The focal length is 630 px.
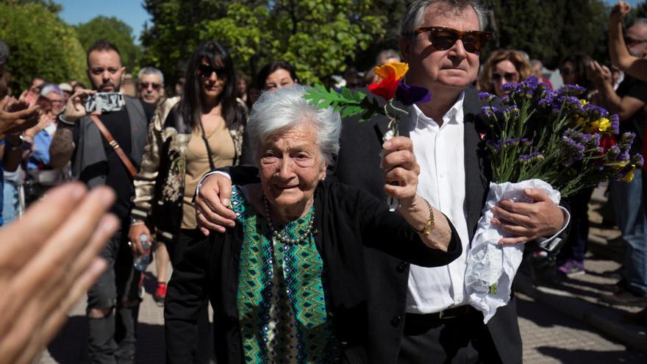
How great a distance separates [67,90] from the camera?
11.8 m

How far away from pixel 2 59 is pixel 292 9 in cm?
723

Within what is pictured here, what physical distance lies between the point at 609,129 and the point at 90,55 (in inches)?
146

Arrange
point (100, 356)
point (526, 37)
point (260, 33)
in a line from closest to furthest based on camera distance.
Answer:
1. point (100, 356)
2. point (260, 33)
3. point (526, 37)

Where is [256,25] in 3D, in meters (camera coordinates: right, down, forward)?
(-1.21, -2.82, 11.43)

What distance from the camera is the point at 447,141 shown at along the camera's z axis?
265 cm

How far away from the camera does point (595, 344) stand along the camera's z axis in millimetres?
5520

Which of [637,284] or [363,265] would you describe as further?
[637,284]

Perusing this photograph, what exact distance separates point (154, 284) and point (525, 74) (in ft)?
16.2

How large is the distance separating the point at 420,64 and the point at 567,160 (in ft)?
2.35

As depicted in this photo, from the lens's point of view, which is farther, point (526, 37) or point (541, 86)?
point (526, 37)

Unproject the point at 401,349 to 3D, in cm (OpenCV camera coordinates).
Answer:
(31, 67, 253)

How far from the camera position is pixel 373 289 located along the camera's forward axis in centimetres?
244

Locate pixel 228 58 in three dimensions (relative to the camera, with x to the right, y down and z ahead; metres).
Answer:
(-0.67, -0.87, 4.49)

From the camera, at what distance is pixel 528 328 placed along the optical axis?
19.5 ft

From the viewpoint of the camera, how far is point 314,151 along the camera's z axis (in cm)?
247

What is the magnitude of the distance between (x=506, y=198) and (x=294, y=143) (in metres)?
0.84

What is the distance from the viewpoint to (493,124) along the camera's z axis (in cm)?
263

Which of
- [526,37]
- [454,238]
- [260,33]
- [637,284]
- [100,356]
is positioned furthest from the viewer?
[526,37]

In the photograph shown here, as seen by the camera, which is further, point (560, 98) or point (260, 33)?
point (260, 33)

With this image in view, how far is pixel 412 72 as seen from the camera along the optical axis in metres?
2.74

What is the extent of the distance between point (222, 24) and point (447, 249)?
31.3ft

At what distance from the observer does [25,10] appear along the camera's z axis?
31.2 metres
